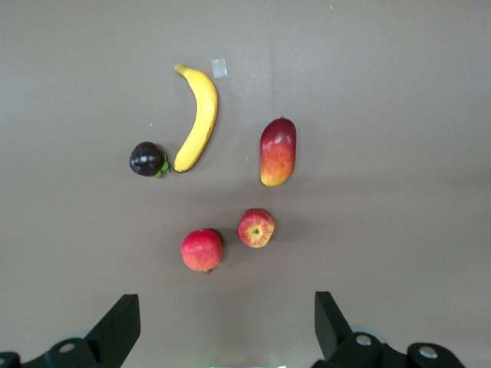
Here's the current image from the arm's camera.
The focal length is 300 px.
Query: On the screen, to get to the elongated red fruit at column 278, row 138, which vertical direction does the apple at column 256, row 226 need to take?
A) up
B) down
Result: A
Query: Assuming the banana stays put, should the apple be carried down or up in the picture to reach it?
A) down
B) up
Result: B
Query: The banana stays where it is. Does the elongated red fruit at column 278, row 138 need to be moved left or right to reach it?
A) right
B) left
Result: B
